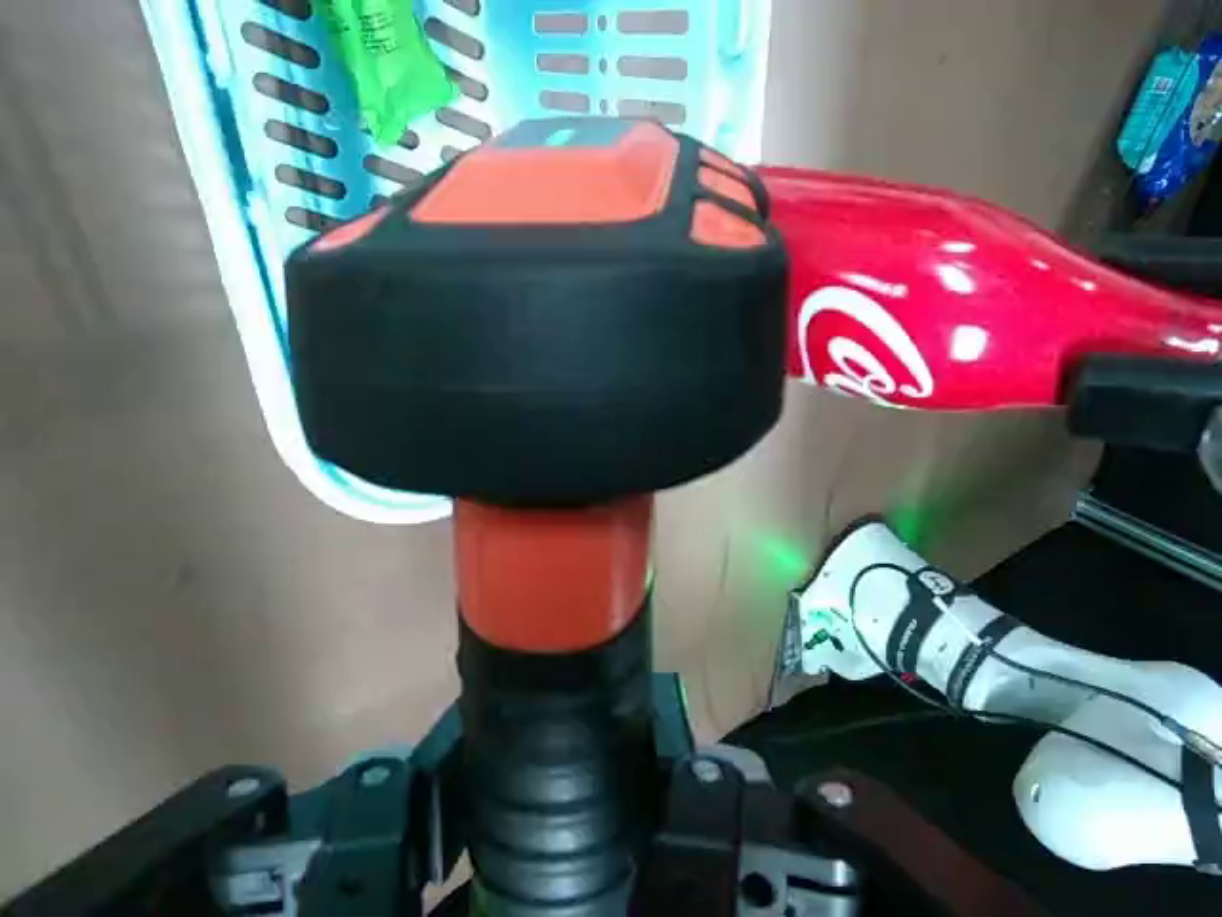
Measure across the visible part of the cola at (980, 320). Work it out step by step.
Real size: about 3.7 cm
Edges: (967, 410), (998, 208)
Size in pixels = sqrt((998 - 967)^2 + (410 - 208)^2) = 204 px
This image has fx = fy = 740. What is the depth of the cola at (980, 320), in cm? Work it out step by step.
Depth = focal length * real size / size in pixels = 740 * 3.7 / 204 = 13.4 cm
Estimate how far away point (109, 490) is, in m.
0.42
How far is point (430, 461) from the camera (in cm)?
8.0
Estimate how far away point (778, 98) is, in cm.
56.3
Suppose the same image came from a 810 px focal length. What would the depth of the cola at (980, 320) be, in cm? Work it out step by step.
Depth = focal length * real size / size in pixels = 810 * 3.7 / 204 = 14.7 cm
